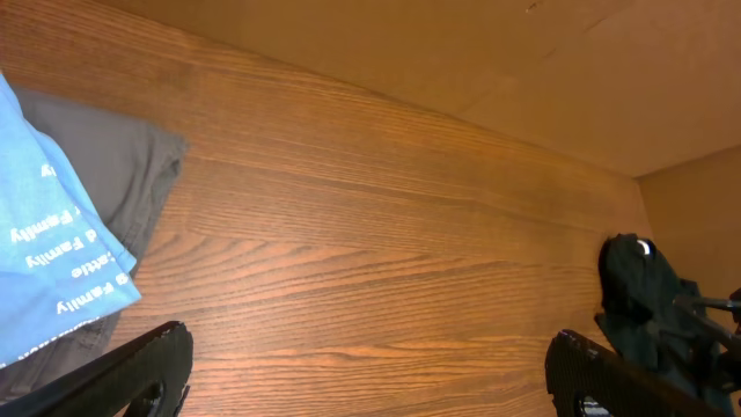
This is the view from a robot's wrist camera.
measured fingertip distance to the blue cloth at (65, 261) ... 0.281 metres
the fabric at (124, 154) from gripper fingertips ... 0.306 metres
